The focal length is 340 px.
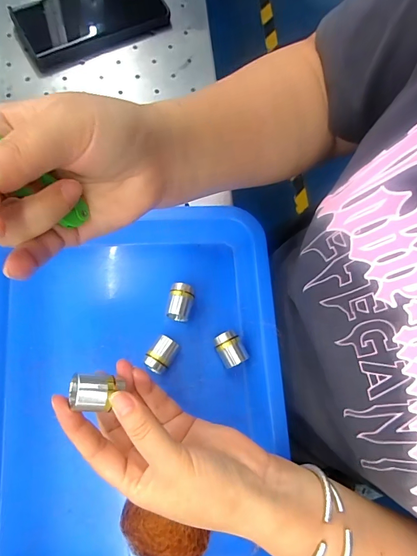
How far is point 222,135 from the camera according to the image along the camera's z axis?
0.24 m

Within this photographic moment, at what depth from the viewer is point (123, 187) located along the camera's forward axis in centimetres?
19.4

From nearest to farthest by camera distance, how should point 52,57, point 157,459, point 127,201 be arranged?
point 157,459, point 127,201, point 52,57

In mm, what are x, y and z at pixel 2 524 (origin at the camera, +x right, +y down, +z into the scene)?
(-166, 198, 233)

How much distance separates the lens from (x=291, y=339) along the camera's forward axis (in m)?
0.31

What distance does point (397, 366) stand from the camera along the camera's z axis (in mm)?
203

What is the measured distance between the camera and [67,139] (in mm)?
152

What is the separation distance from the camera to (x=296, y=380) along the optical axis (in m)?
0.30

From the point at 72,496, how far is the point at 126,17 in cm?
49.8

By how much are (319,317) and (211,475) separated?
0.436ft

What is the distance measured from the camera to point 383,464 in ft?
0.66

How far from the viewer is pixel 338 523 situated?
0.19 meters

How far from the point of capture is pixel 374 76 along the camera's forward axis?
25.8 centimetres

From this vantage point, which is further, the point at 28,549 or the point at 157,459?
the point at 28,549

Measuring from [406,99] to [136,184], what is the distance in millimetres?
154

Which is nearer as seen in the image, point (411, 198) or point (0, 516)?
point (411, 198)

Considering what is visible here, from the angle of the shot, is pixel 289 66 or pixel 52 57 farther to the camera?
pixel 52 57

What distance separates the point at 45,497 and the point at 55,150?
26.4cm

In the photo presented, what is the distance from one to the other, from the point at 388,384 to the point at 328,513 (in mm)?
86

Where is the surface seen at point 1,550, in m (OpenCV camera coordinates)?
(-0.161, 0.211, 0.222)

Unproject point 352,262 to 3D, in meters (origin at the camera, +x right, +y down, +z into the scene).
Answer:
(0.089, -0.006, 0.229)

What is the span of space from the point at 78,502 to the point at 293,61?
38.7 centimetres

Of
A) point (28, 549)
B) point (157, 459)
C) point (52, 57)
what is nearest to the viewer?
point (157, 459)
